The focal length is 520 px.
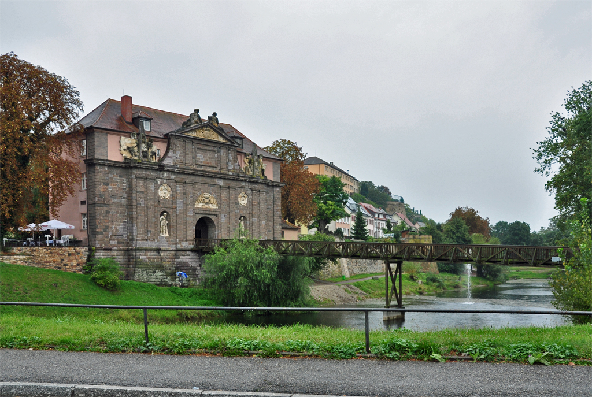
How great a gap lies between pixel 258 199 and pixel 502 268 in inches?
1703

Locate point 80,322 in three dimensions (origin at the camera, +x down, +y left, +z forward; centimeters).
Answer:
(312, 541, 1298)

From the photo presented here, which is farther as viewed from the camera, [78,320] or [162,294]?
[162,294]

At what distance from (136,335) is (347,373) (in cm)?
406

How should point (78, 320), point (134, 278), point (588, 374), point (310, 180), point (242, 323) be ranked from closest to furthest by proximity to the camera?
point (588, 374), point (78, 320), point (242, 323), point (134, 278), point (310, 180)

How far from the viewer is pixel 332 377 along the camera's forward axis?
7.04m

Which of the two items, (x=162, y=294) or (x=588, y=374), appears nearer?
(x=588, y=374)

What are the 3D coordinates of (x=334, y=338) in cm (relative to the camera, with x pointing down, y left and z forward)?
(251, -69, 928)

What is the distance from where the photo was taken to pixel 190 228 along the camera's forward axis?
3947cm

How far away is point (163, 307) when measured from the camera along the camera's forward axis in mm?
8336

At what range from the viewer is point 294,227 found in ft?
170

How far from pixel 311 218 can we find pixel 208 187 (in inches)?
824

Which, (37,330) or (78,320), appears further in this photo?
(78,320)

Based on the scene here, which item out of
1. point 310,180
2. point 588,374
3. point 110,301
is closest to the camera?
point 588,374

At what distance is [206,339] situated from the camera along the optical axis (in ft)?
29.3

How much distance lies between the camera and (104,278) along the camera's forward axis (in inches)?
1232

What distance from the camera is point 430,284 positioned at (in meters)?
60.5

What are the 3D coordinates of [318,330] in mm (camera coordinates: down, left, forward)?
(2867, -484, 11234)

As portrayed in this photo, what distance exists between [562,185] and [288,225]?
27.0m

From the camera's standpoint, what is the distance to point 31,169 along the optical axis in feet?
97.7

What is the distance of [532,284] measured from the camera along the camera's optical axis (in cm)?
6275

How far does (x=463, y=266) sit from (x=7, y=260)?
61117 mm

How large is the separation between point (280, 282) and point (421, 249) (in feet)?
31.1
